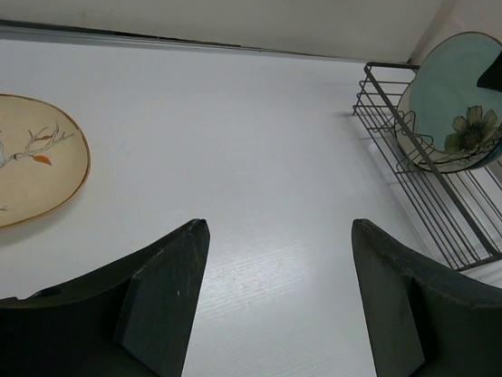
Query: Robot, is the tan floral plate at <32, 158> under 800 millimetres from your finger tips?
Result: Yep
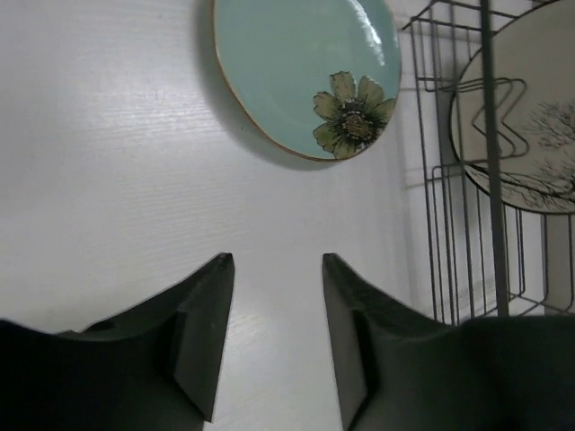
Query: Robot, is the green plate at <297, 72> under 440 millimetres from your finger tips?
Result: Yep
